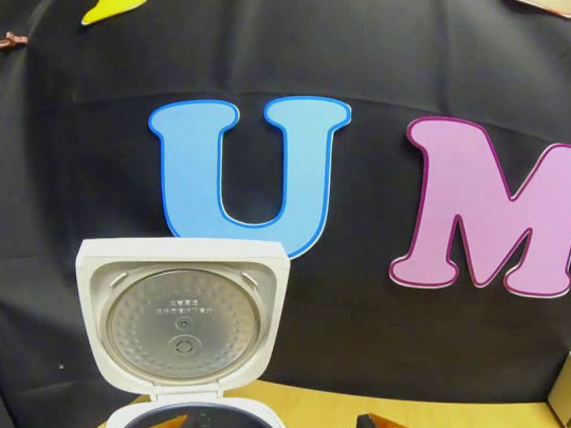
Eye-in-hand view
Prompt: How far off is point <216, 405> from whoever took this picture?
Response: 0.384 meters.

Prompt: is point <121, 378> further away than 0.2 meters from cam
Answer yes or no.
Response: Yes.

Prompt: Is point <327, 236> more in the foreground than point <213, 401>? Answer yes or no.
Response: No.

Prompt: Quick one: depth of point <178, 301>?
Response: 0.351 meters.

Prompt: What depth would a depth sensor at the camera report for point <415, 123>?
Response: 0.463 meters.

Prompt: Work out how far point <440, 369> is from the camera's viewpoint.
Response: 0.546 meters.

